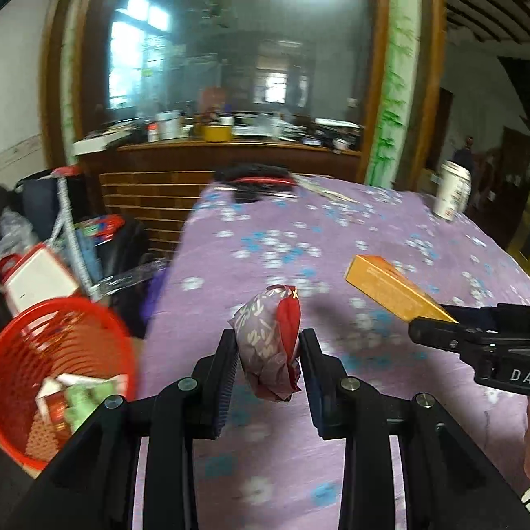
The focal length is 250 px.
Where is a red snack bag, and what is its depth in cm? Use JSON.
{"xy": [267, 324], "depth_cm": 10.1}
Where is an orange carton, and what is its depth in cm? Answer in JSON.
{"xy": [371, 274], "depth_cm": 18.0}
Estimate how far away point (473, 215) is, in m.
2.233
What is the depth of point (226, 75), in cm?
76.3
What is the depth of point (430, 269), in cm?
41.8
